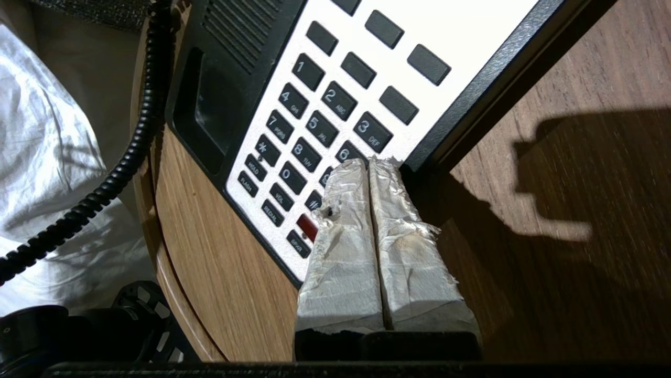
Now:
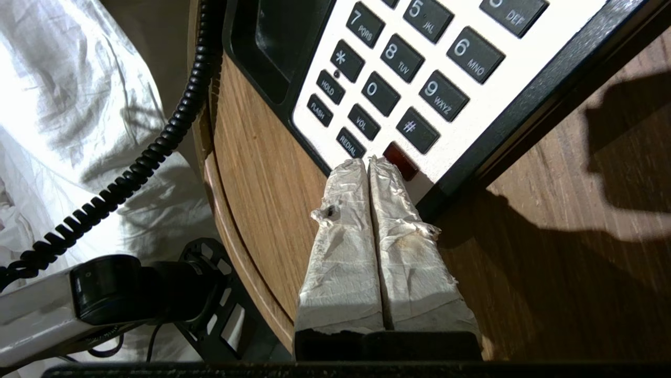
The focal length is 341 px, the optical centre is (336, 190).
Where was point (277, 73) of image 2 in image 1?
[214, 146]
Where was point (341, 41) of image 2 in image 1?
[262, 135]
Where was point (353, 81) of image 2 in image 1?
[272, 165]
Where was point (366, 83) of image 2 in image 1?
[282, 168]
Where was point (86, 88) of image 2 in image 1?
[16, 135]
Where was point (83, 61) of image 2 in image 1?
[15, 110]
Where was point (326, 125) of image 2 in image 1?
[253, 196]
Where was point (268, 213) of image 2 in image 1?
[206, 262]
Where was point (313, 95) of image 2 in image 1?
[243, 172]
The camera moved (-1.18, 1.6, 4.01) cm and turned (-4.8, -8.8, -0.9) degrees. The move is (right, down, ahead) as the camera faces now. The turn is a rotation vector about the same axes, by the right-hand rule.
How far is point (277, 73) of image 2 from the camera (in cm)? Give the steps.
Same point in image 1: (214, 146)
Lens distortion: small
Corrected for the turn = (214, 146) rotated by (4.8, 8.8, 0.9) degrees = (270, 118)
Disparity in y = 118 - 73 = 45 px
Pixels from centre = 118 - 190 = -72 px
Depth = (focal length · move down - pixels from centre · move ahead) / disparity = (341 · 1.6 - (-72) · 4.01) / 45 = (545.6 - (-288.72)) / 45 = 834.32 / 45 = 18.5 cm
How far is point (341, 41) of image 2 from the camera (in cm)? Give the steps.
Same point in image 1: (262, 135)
Lens distortion: small
Corrected for the turn = (262, 135) rotated by (4.8, 8.8, 0.9) degrees = (316, 106)
Disparity in y = 106 - 41 = 65 px
Pixels from centre = 106 - 190 = -84 px
Depth = (focal length · move down - pixels from centre · move ahead) / disparity = (341 · 1.6 - (-84) · 4.01) / 65 = (545.6 - (-336.84)) / 65 = 882.44 / 65 = 13.6 cm
